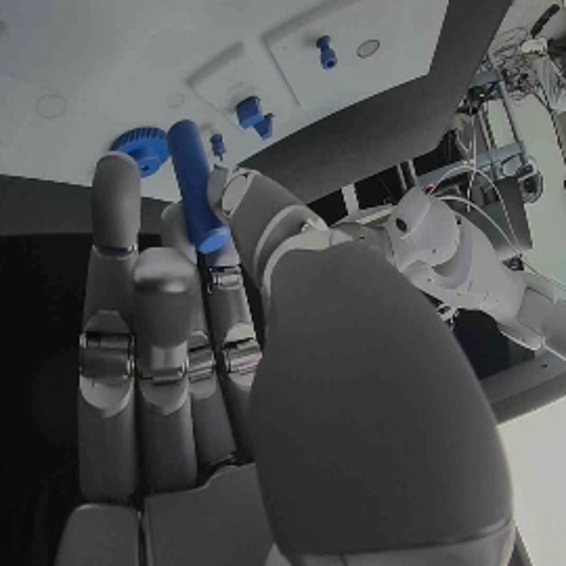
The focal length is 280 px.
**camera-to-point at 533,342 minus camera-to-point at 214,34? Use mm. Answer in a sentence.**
The distance from the camera to the point at 533,342 exceeds that to the point at 214,34 by 252 millimeters.

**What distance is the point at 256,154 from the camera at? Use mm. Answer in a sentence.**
From where the picture was taken, the point at 256,154 is about 365 millimeters away.

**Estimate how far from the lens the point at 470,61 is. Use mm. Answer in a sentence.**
The camera depth at the point at 470,61 is 278 millimeters.

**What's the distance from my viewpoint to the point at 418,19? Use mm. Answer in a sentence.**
The point at 418,19 lies at roughly 196 millimeters from the camera.

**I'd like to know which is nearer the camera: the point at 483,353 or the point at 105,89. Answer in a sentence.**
For the point at 483,353 versus the point at 105,89, closer to the camera is the point at 105,89.

